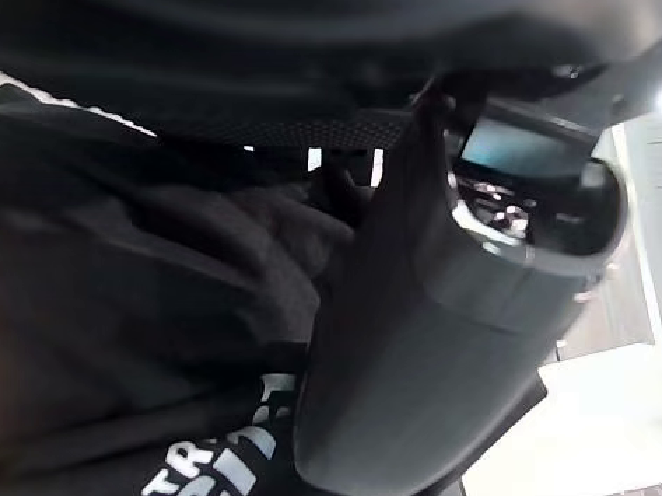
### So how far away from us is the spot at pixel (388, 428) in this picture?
0.079 m

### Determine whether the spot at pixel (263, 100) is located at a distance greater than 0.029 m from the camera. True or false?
true

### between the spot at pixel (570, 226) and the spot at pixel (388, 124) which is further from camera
the spot at pixel (388, 124)

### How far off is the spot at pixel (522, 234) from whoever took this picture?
0.058 m

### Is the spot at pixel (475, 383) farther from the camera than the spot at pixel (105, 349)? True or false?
false

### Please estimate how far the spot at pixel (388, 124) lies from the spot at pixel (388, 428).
0.057 m

